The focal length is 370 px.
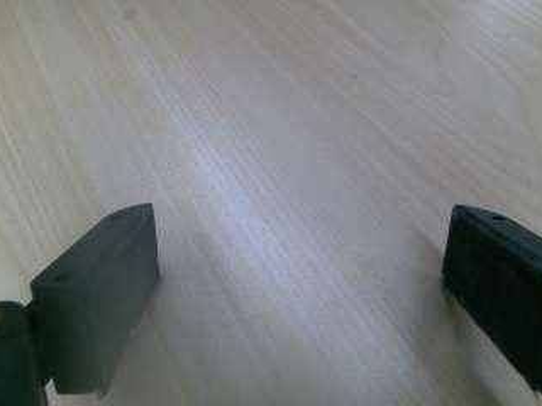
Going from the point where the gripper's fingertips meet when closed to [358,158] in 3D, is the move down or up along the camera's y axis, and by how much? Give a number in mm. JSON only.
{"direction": "up", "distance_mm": 21}

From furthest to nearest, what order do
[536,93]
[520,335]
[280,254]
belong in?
1. [536,93]
2. [280,254]
3. [520,335]

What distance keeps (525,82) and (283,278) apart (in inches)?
4.79

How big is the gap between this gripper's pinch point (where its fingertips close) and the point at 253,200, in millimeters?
16

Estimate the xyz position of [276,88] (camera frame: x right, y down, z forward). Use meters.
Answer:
(0.002, -0.043, 0.139)

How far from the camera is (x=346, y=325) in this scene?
0.318 ft

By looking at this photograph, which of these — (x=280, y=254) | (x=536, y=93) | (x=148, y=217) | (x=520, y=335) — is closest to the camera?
(x=520, y=335)

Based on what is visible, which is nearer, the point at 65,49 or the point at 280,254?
the point at 280,254

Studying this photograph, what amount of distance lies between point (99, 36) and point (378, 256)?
0.468ft

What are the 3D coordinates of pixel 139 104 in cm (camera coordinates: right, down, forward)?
(-4.8, -3.6, 13.5)

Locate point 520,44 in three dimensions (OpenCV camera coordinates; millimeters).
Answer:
(103, -65, 151)

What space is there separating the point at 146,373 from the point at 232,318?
0.081 feet

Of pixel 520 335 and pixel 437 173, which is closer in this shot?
pixel 520 335

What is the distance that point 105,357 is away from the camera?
0.066m

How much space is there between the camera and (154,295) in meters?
0.101

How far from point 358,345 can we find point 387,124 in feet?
0.250

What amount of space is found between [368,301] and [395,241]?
0.021 m

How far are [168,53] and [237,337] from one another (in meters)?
0.114

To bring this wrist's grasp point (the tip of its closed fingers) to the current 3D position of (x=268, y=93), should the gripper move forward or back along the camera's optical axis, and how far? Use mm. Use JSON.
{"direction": "forward", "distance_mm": 25}

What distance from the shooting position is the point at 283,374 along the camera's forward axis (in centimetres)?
9.1

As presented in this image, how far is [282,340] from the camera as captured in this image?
9.5 cm

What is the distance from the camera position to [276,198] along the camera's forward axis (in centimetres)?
11.6

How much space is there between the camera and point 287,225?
111mm

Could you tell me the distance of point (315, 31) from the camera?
155 mm

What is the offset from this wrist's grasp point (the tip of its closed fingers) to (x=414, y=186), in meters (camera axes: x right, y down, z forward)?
(0.038, -0.012, 0.005)

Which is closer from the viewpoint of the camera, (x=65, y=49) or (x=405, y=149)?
(x=405, y=149)

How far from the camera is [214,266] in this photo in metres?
0.105
